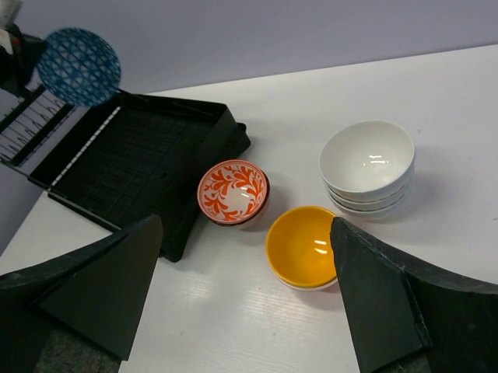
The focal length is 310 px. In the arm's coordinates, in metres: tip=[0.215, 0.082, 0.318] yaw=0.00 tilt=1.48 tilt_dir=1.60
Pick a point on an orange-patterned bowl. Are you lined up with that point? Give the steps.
Orange-patterned bowl: pixel (234, 188)
Spot straight below the gripper: (338, 328)
Error right in the picture ~ -0.140 m
Error up in the picture ~ 0.228 m
Picture right, in the arm's axes = (cos(yaw), sin(yaw)) = (cos(0.00), sin(0.00)) = (1.000, 0.000)
Picture up, in the arm's axes = (-sin(yaw), cos(yaw)) = (0.000, 1.000)
Move = error right * picture right + error up * picture up = -0.140 * (1.000, 0.000) + 0.228 * (0.000, 1.000) = (-0.140, 0.228) m
Target = tip + move = (0.215, 0.082) + (-0.140, 0.228) = (0.075, 0.310) m
Distance to move = sqrt((-0.140)**2 + 0.228**2) = 0.268 m
Lined up (within 0.02 m)? 0.268 >= 0.02, so no
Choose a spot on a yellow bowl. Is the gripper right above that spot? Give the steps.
Yellow bowl: pixel (299, 256)
Spot straight below the gripper: (338, 328)
Error right in the picture ~ -0.035 m
Error up in the picture ~ 0.092 m
Picture right, in the arm's axes = (cos(yaw), sin(yaw)) = (cos(0.00), sin(0.00)) = (1.000, 0.000)
Picture up, in the arm's axes = (-sin(yaw), cos(yaw)) = (0.000, 1.000)
Move = error right * picture right + error up * picture up = -0.035 * (1.000, 0.000) + 0.092 * (0.000, 1.000) = (-0.035, 0.092) m
Target = tip + move = (0.215, 0.082) + (-0.035, 0.092) = (0.180, 0.174) m
Distance to move = sqrt((-0.035)**2 + 0.092**2) = 0.098 m
Lined up (within 0.02 m)? 0.098 >= 0.02, so no
